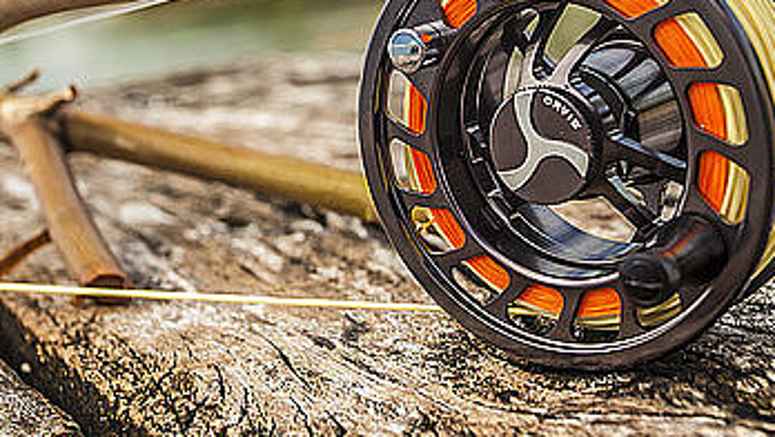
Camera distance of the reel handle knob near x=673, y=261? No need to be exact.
About 37 cm.
